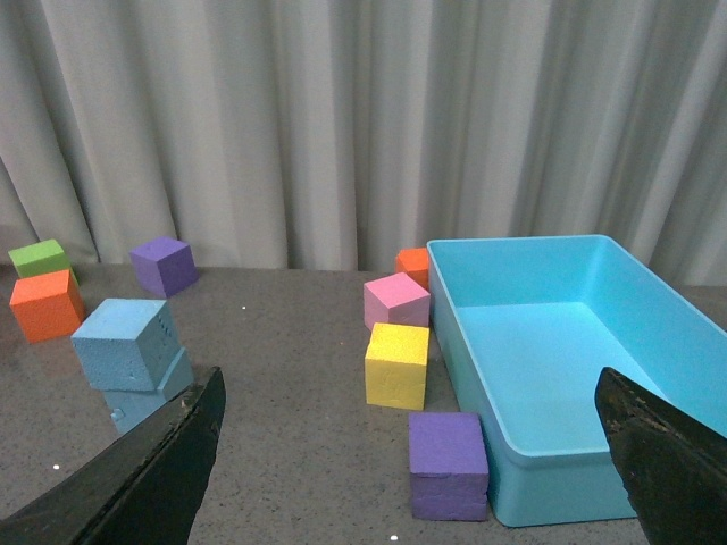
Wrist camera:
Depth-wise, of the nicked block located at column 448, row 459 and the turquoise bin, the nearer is the nicked block.
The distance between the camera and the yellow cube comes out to 43.7 centimeters.
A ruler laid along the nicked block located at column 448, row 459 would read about 8.0 centimeters.
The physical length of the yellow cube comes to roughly 8.2 centimeters.
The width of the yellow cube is 5.8 centimeters.
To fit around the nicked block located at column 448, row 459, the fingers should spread 5.7 centimeters.
